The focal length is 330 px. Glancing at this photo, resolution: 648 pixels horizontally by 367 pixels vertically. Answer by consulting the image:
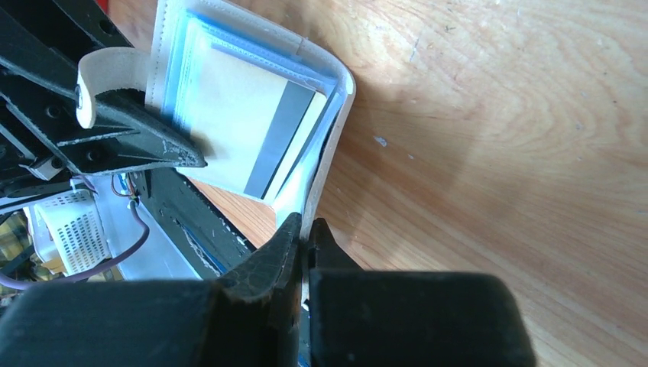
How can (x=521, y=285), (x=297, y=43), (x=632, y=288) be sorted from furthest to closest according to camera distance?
(x=297, y=43), (x=521, y=285), (x=632, y=288)

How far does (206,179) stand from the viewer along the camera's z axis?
18.5 centimetres

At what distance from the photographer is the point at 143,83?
0.17 meters

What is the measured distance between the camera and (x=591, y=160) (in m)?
0.09

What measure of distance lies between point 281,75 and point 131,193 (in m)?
0.41

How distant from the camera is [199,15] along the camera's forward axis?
5.49 inches

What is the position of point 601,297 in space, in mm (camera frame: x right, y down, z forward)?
(89, 37, 103)

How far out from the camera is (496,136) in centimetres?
11.0

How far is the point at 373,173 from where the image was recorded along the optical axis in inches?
6.02

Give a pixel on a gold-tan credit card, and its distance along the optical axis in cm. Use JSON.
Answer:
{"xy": [244, 130], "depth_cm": 16.4}

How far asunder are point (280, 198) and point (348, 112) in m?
0.07

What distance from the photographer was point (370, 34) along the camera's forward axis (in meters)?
0.13

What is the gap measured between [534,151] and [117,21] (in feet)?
1.22

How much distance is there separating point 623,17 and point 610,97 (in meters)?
0.02

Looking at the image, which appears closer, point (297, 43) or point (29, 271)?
point (297, 43)

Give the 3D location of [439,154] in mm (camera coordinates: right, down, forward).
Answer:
(46, -11, 126)

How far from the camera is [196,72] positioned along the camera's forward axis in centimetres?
15.1
